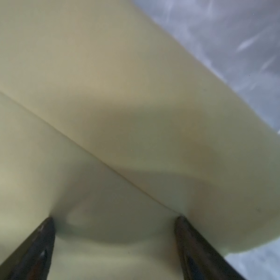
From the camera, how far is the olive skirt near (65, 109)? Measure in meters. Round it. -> Approximately 0.08 m.
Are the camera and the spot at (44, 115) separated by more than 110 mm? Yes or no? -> No.
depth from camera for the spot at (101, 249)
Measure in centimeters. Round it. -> Approximately 10 cm.
